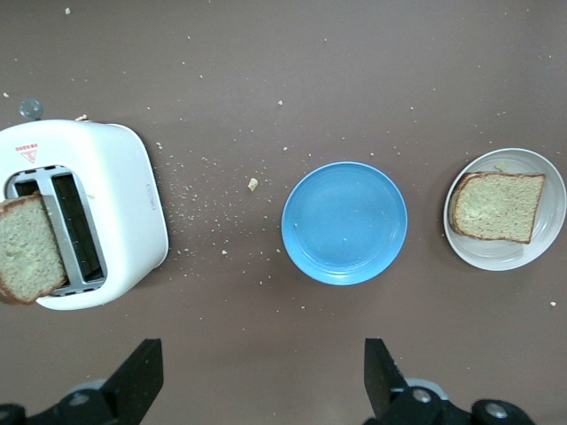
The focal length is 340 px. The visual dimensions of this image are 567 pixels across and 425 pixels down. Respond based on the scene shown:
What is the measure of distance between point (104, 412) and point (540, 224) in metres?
0.664

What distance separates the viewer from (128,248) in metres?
0.410

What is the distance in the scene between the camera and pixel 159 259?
51.6 cm

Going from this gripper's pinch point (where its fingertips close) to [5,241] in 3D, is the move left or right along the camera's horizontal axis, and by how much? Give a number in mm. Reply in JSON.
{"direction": "left", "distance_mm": 267}

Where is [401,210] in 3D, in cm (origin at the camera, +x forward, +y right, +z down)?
(53.7, 18.0, -1.0)

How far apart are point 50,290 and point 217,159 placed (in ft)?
0.917

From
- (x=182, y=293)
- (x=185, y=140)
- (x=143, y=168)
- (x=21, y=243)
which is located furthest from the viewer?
(x=182, y=293)

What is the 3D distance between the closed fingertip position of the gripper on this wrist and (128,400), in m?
0.065

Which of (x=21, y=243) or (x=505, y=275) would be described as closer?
(x=21, y=243)

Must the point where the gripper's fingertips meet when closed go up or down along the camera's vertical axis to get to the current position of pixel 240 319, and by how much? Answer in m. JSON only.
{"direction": "down", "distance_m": 0.114}

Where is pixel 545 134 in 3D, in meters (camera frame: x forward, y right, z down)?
(0.544, 0.414, -0.132)

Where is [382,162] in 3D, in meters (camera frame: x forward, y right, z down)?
(0.544, 0.152, -0.086)

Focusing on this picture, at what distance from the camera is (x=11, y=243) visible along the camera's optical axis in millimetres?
342

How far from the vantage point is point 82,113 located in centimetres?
51.6

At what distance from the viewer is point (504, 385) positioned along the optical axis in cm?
62.6

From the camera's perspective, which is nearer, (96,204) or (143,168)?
(96,204)

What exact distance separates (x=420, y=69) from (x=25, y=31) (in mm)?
583

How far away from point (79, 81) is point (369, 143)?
0.450 metres

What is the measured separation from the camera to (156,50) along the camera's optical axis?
1.650ft

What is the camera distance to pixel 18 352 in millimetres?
588

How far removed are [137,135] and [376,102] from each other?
0.369m

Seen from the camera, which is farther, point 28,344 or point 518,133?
point 28,344

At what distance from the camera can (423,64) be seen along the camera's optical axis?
1.698 feet

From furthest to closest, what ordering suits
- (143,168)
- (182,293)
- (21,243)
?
(182,293), (143,168), (21,243)

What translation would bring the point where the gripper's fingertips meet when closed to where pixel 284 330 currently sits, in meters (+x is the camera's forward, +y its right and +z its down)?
(0.429, 0.008, 0.136)

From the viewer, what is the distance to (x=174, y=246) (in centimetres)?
56.0

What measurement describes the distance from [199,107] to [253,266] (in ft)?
0.873
